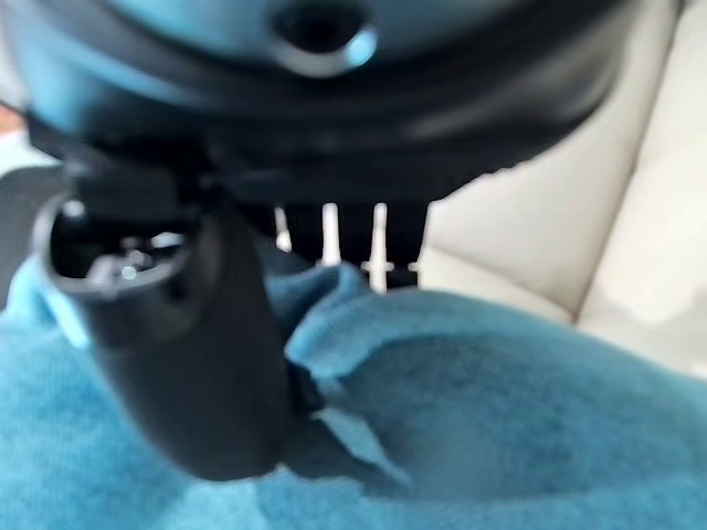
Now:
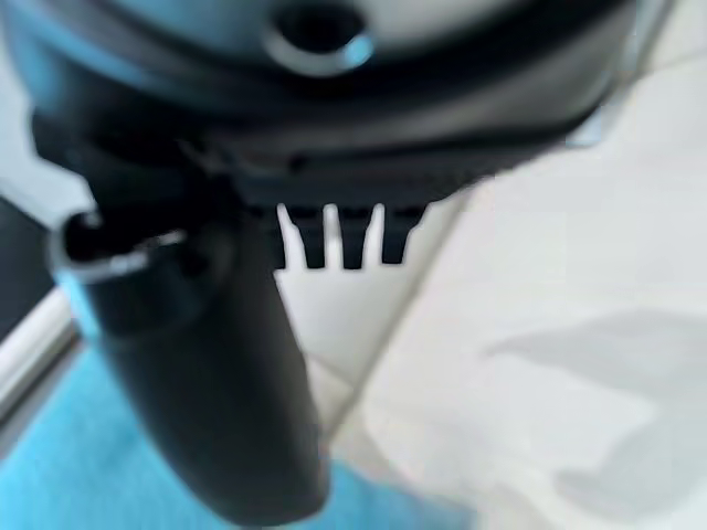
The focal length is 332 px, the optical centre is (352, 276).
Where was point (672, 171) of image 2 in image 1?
out of view
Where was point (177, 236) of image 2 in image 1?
on the gripper
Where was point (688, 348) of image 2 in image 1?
out of view
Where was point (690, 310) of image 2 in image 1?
out of view
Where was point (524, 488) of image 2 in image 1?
out of view
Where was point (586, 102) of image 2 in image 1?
on the gripper
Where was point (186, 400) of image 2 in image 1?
on the gripper
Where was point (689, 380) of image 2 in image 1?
out of view
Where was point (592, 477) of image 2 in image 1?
out of view
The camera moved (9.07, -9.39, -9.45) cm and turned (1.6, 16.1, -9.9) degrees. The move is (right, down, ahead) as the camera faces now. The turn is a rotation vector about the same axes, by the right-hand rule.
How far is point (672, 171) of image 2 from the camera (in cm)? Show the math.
Same point in image 1: out of view, so can't triangulate
Estimated depth ≈ 32.5 cm
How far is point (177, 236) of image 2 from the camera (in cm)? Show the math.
Same point in image 1: it moves with the camera, so can't triangulate
Estimated depth ≈ 6.4 cm
